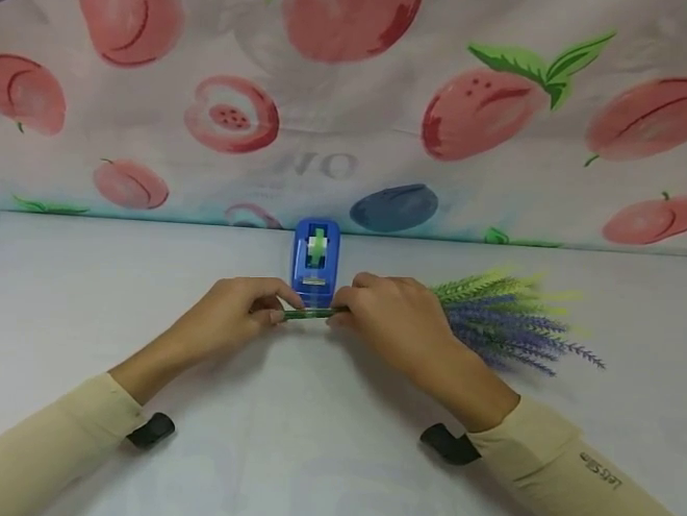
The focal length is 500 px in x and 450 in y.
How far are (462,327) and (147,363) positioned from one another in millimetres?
298

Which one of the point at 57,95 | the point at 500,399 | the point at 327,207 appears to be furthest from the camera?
the point at 327,207

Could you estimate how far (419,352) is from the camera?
418 mm

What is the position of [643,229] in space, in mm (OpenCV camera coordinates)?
(341, -33, 667)

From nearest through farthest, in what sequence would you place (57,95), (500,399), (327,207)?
(500,399)
(57,95)
(327,207)

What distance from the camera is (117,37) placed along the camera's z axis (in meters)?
0.410

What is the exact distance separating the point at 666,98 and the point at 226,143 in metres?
0.400

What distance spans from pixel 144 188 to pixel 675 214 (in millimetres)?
609

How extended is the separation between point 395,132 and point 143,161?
0.928ft

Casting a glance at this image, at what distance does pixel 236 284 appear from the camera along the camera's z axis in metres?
0.458

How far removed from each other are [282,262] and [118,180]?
0.233 m

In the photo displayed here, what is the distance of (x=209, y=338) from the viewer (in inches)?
16.88

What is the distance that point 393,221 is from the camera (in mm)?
659

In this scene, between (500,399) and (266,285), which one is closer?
(500,399)

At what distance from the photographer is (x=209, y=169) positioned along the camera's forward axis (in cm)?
58.5

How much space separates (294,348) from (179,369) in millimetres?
158

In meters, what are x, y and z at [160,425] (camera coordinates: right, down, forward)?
(-0.170, 0.174, 0.435)

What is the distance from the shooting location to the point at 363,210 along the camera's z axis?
0.629 meters

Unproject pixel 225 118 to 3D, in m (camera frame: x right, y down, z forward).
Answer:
(-0.120, -0.158, 0.514)

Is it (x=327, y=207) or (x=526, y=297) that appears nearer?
(x=526, y=297)

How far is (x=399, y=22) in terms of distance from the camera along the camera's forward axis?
44.0cm

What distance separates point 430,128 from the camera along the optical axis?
51.7cm

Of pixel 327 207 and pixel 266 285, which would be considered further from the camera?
pixel 327 207
